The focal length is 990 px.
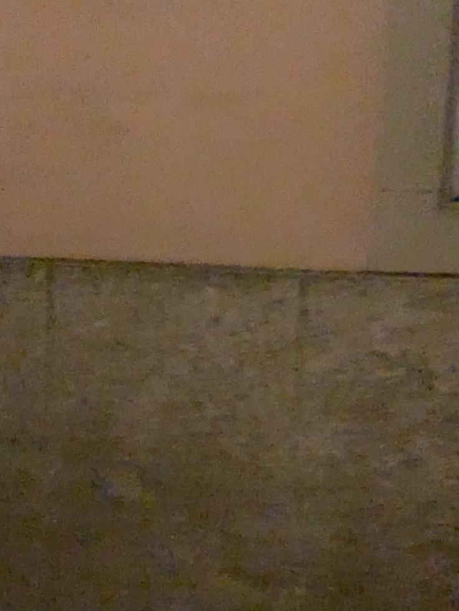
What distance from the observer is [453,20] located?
7.20 feet

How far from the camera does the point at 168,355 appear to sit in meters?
2.30

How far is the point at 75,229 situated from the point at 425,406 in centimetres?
92

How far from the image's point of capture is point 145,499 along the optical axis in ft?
7.62

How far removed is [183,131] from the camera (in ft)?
7.56

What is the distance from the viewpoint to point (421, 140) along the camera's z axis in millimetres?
2176

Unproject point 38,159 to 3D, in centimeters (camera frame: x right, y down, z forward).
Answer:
(-46, -35, 240)

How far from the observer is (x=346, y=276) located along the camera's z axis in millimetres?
2204

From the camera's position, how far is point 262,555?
2249 mm

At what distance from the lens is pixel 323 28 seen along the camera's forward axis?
221 centimetres

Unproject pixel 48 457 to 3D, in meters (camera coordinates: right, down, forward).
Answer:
(-0.44, 0.37, 2.39)

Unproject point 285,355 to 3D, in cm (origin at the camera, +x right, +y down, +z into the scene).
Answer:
(13, 11, 223)

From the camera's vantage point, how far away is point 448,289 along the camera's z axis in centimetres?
214

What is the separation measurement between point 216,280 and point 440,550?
780mm
